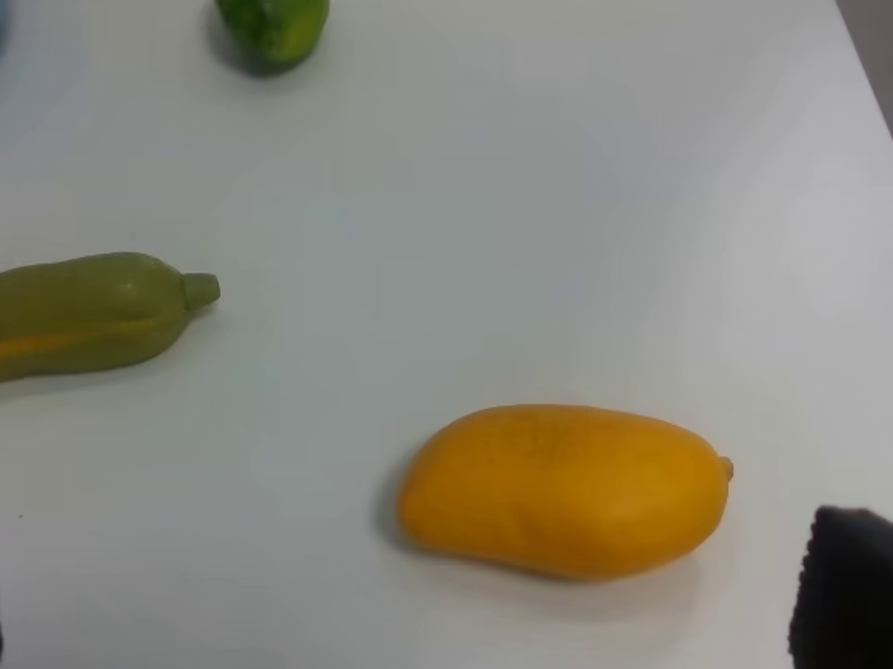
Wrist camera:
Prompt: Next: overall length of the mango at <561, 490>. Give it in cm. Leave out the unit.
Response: 11.4

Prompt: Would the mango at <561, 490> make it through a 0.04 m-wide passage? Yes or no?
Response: no

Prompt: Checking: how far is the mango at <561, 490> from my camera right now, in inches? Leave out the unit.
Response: 13.3

